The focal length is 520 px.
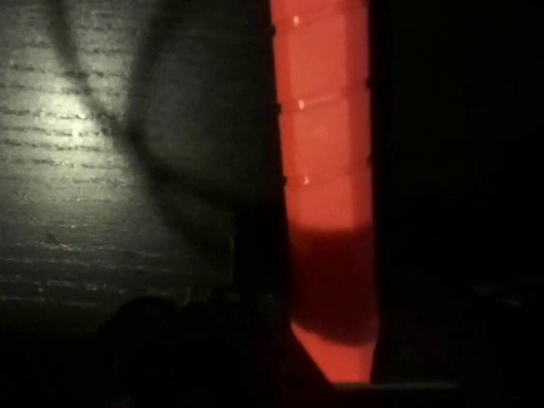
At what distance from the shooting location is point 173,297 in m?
0.179

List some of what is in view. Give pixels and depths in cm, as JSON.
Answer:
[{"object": "red handle", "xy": [328, 131], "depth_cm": 13.2}]

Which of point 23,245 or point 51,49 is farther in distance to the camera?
point 23,245

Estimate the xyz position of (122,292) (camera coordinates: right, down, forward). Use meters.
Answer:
(-0.053, 0.031, 0.179)

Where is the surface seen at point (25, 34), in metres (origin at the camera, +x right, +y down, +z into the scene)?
(-0.075, -0.052, 0.153)

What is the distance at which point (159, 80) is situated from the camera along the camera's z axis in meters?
0.156

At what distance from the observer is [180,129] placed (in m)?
0.160

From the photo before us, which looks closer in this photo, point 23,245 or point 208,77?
point 208,77

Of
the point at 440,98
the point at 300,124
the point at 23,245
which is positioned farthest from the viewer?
the point at 23,245

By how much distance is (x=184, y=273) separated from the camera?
17.6 cm

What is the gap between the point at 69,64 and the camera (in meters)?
0.155

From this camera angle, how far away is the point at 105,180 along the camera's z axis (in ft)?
0.545

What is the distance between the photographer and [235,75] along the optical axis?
154 mm

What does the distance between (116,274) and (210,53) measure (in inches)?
3.23

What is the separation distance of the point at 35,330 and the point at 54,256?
0.107 feet

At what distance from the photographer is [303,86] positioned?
0.130 meters

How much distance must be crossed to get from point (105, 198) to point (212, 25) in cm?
6.5

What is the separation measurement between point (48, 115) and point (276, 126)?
0.073 metres
